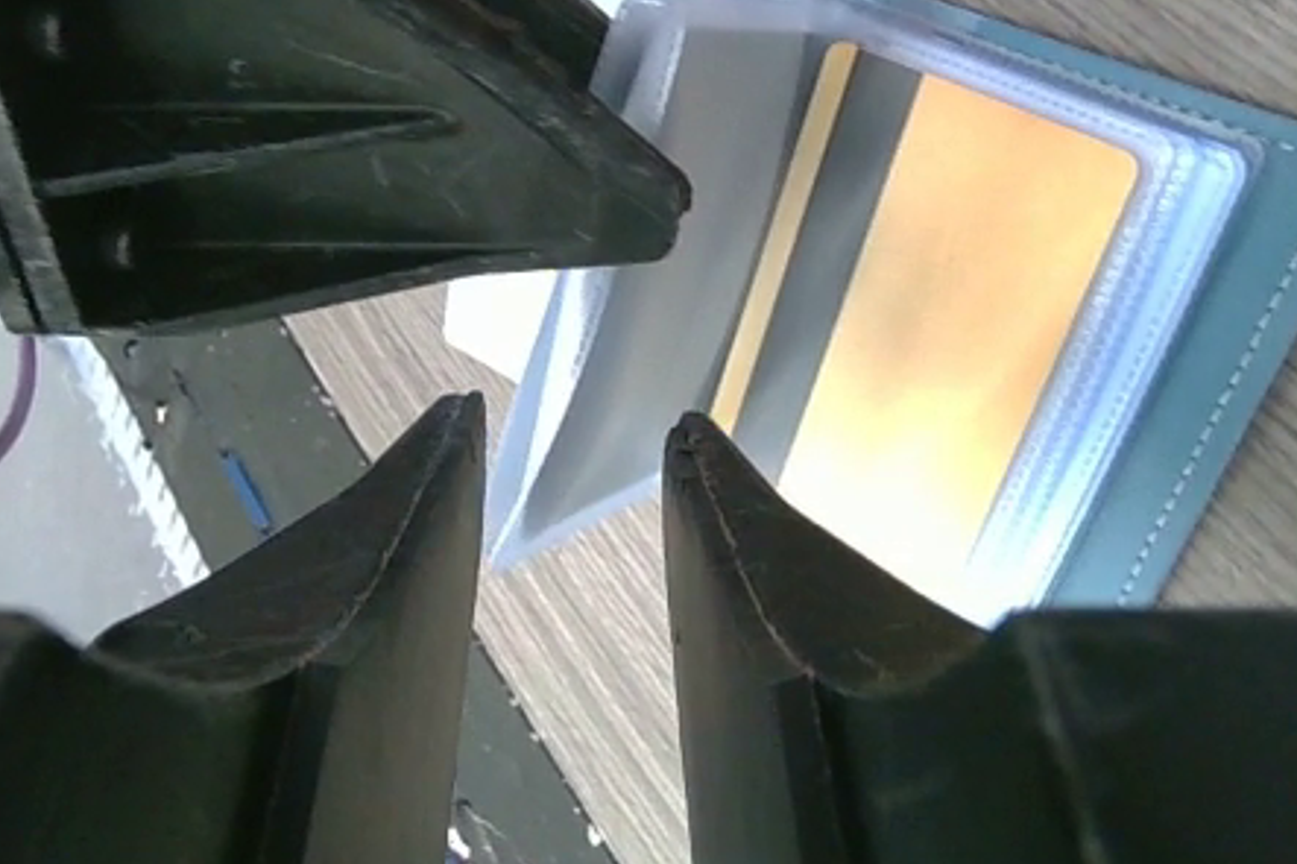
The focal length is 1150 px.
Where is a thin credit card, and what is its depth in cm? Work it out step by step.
Position in the image: (947, 218)
Edges: (760, 264), (1049, 378)
Apparent span = √((1049 - 760)² + (378 - 264)²) = 311 px
Real span ≈ 5.1 cm
Depth = focal length · real span / apparent span = 1150 · 5.1 / 311 = 18.9 cm
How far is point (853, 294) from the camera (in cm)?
18.7
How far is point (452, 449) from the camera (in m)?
0.123
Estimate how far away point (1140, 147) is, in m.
0.156
